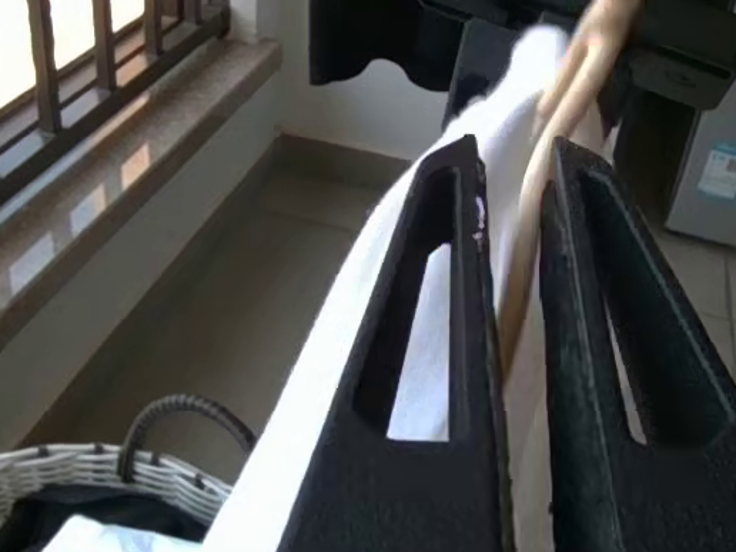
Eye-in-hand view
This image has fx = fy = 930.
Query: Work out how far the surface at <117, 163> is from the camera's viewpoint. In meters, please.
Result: Approx. 1.207 meters.
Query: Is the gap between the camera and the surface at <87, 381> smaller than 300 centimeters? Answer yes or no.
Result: Yes.
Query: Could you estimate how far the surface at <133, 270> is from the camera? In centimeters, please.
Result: Approx. 126.4 centimeters.
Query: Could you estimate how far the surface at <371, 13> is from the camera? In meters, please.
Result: Approx. 0.800 meters.
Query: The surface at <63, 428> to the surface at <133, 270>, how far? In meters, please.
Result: Approx. 0.223 meters.
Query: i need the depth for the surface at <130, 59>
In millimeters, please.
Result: Approx. 1310 millimeters.
